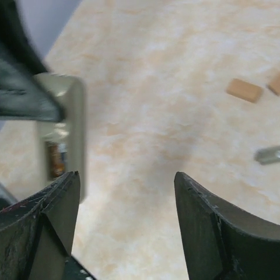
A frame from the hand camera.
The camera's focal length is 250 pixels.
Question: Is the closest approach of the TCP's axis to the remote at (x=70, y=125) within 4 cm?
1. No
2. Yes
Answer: 1

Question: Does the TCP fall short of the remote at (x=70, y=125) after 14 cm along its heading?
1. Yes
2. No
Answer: 2

